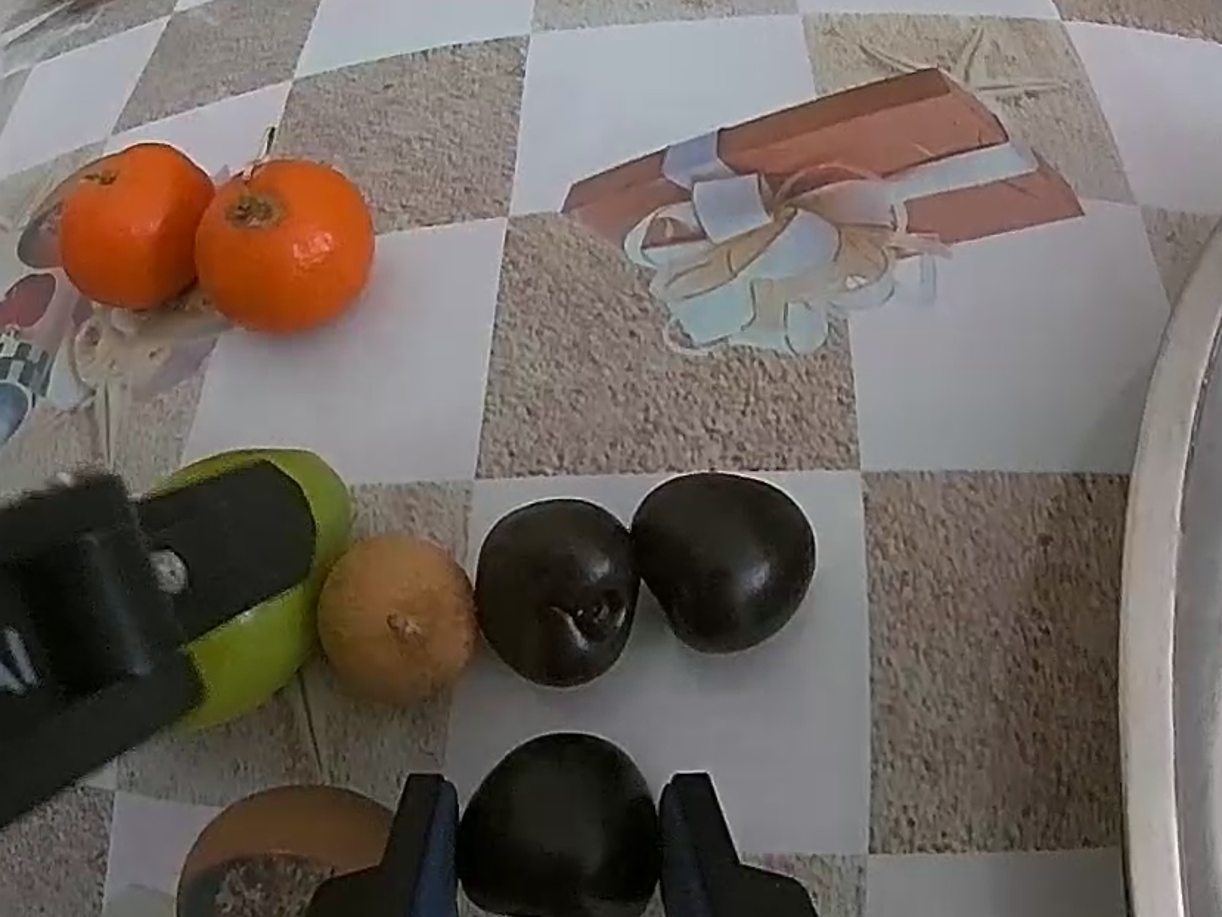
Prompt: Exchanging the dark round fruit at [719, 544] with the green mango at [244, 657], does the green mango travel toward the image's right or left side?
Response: right

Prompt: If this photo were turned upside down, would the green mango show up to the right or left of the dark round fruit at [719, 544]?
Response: right

